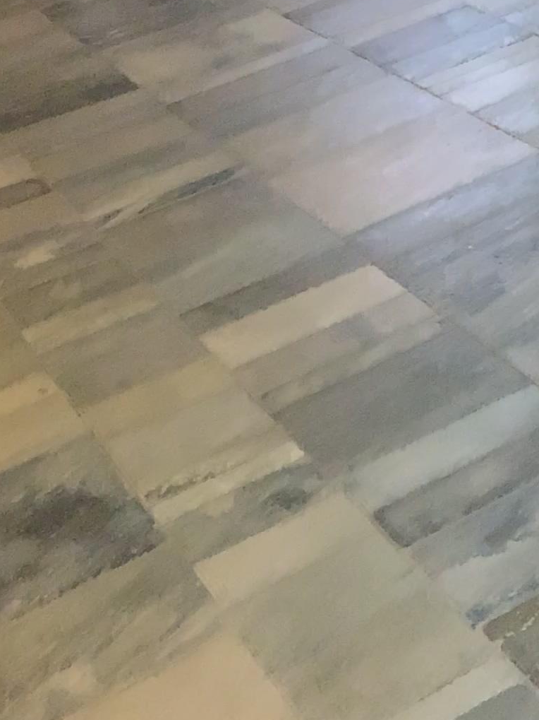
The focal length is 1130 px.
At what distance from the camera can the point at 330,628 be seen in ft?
5.74

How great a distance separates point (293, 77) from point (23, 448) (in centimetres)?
166

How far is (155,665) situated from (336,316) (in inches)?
36.6

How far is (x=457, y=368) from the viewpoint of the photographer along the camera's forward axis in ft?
7.28

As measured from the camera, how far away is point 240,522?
1951 mm

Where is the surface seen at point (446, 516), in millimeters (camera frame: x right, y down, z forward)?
(300, 266, 1913)

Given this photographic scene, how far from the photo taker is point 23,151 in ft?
10.3

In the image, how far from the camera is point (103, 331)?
2.44 m

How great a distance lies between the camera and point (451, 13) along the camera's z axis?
3.60 m

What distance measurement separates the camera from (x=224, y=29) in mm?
3704

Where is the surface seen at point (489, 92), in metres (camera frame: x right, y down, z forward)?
(0.61, -0.74, 3.13)

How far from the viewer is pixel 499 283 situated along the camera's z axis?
2422mm

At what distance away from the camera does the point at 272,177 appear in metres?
2.89

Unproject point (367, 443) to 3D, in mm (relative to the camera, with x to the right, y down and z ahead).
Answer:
(180, 152, 2077)
